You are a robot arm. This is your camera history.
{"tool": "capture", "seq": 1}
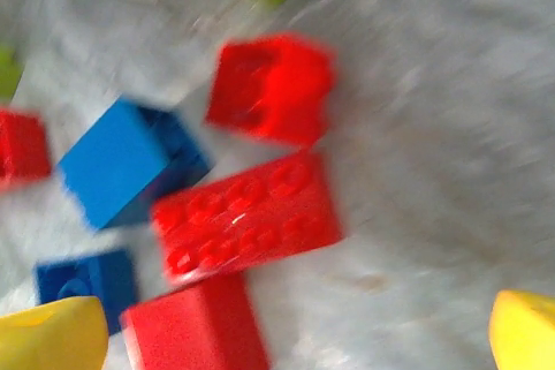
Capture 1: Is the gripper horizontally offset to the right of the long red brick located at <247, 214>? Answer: Yes.
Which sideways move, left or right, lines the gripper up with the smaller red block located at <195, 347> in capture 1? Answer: Left.
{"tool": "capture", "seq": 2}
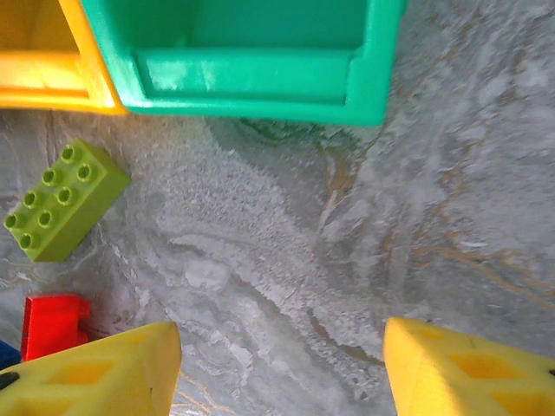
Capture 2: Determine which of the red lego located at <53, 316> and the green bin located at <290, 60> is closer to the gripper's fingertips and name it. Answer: The green bin.
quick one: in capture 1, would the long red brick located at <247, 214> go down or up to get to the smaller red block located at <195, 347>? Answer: Down.
